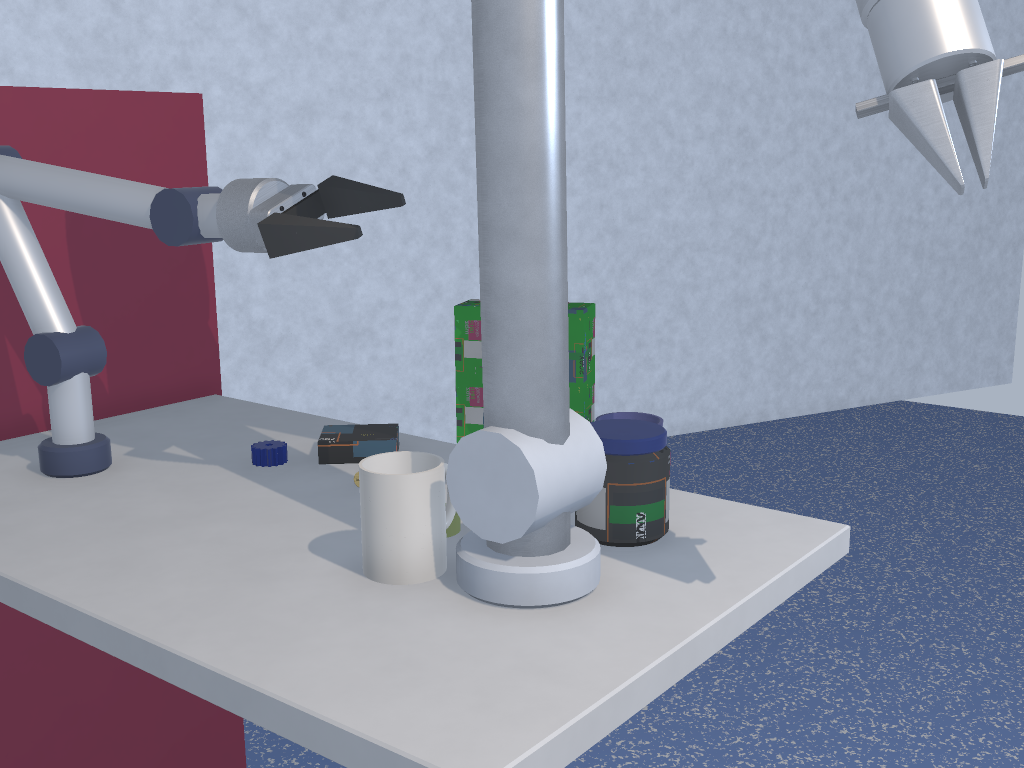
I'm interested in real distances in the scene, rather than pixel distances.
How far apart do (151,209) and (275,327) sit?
9.148ft

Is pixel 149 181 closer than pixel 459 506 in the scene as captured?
No

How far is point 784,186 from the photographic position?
4.83m

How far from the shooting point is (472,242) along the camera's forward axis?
13.698ft

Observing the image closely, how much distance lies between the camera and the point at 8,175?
1.20 metres

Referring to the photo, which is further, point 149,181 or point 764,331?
point 764,331

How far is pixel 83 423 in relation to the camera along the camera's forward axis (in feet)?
4.08

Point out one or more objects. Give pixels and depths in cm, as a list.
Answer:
- gear [269, 453]: 126.7 cm
- jar [630, 485]: 98.9 cm

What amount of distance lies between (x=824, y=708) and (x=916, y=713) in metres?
0.20

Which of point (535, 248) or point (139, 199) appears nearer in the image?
point (535, 248)

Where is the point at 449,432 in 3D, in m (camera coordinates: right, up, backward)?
(-0.242, -0.188, -4.278)

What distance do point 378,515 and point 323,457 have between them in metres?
0.38

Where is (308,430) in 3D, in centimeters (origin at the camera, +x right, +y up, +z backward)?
(-26.4, -6.0, -143.4)

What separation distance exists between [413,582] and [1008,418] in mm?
4739

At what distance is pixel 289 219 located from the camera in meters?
1.02

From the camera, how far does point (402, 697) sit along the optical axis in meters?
0.74

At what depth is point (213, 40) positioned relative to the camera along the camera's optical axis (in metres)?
3.61

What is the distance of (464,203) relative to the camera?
13.550 feet
